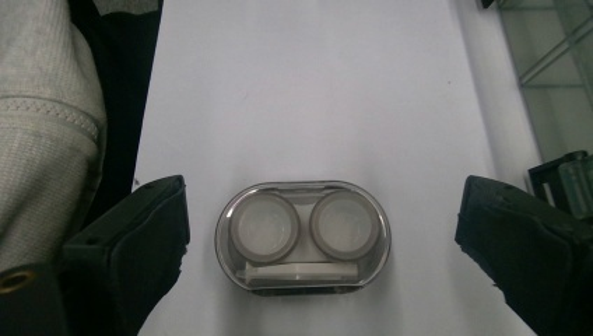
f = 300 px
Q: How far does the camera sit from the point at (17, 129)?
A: 5.1 in
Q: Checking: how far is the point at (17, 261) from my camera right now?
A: 5.0 in
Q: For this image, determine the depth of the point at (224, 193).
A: 5.3 in
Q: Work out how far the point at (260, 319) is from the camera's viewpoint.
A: 4.7 in
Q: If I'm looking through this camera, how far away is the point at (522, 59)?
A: 5.7 in
